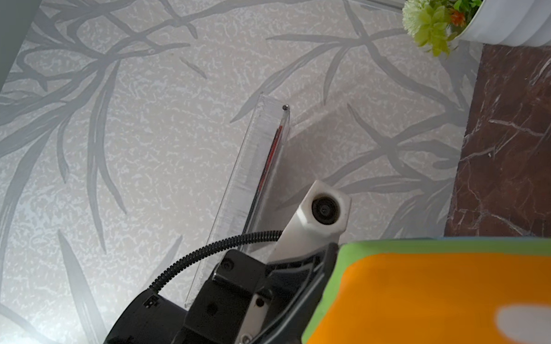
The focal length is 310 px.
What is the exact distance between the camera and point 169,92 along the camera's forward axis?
686 millimetres

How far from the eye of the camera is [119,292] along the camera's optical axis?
0.630 metres

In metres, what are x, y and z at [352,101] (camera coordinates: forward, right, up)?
(0.647, 0.162, 0.138)

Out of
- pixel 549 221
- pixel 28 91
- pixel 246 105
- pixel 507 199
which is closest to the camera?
pixel 549 221

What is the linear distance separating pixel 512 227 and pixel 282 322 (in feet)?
1.161

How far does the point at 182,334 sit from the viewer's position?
16.4 centimetres

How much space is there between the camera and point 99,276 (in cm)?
63.8

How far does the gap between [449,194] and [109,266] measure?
0.686m

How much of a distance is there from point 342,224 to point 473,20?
0.293 m

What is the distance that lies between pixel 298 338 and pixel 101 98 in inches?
28.13

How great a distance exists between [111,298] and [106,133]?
0.312 m

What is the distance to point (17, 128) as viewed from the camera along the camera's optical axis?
0.700m

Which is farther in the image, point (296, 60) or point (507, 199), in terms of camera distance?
point (296, 60)

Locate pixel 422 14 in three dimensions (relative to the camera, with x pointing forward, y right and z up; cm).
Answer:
(37.3, 18.1, 18.0)

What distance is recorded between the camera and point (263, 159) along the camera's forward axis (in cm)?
52.6

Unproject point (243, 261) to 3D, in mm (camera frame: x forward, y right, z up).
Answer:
(186, -18, -50)

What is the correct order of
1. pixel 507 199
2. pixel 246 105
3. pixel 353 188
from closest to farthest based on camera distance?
1. pixel 507 199
2. pixel 353 188
3. pixel 246 105

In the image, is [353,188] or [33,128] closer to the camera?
[353,188]

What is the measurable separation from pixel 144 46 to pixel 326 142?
1.437 feet

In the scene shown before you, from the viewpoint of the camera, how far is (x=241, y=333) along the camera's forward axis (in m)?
0.157

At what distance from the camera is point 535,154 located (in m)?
0.341

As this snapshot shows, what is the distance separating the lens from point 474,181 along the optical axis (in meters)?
0.464

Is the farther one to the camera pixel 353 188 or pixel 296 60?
pixel 296 60
